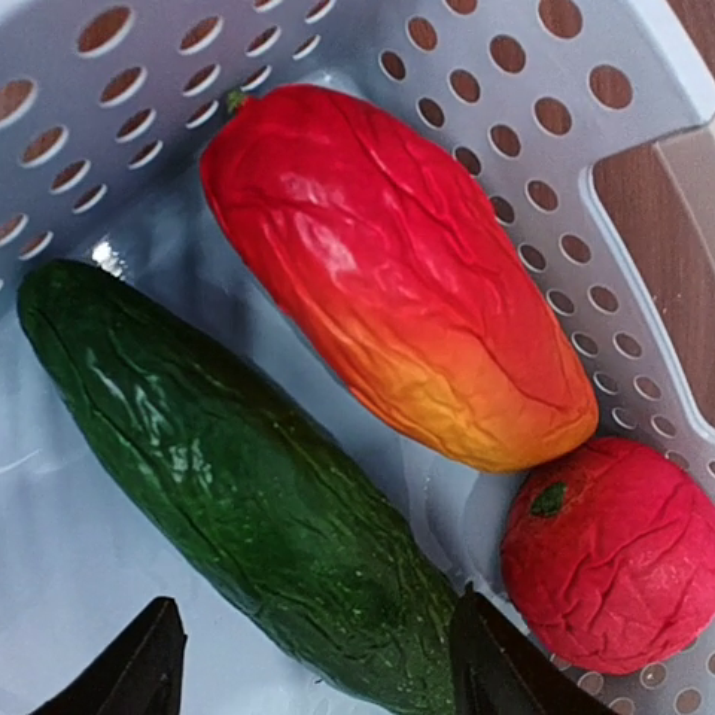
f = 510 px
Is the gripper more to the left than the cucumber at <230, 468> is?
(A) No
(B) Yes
A
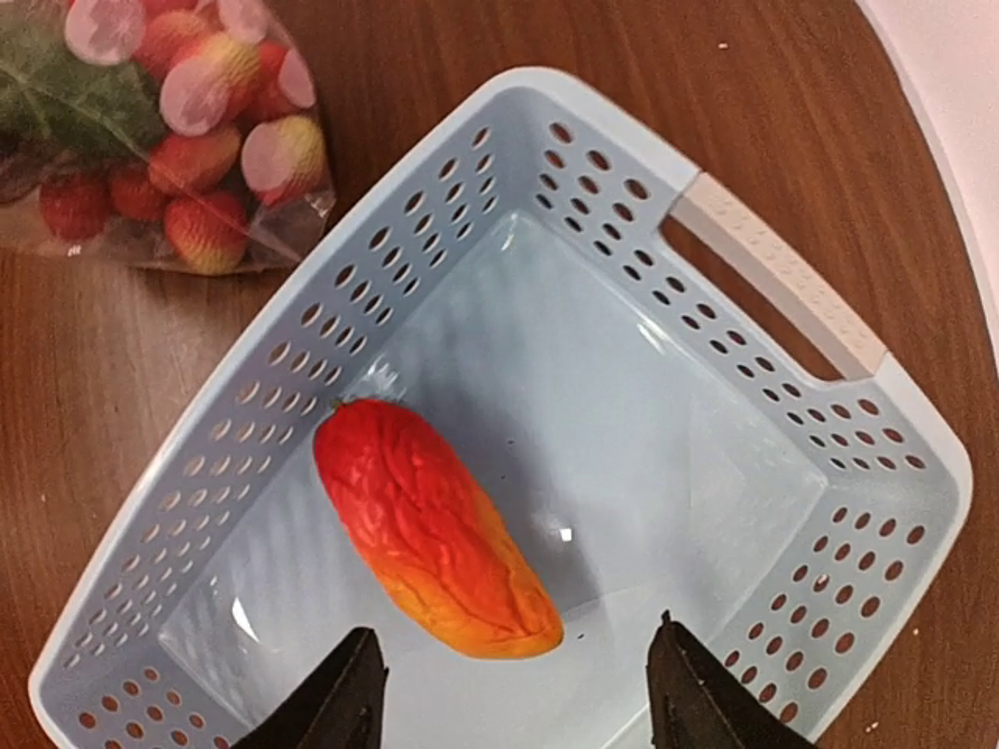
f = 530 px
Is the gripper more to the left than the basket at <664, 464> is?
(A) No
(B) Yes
B
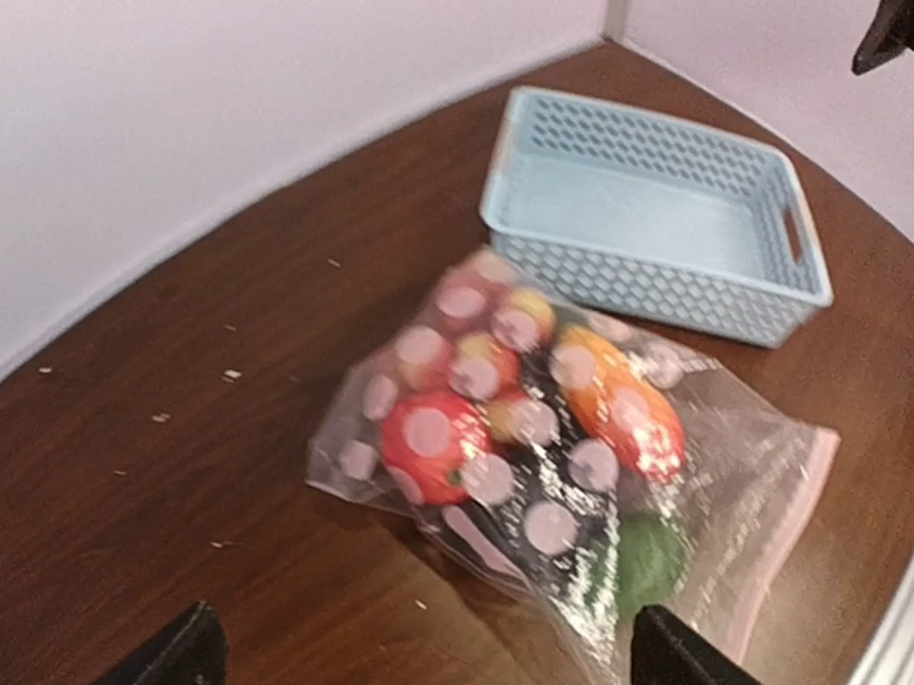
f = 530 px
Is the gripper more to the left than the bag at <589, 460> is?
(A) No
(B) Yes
B
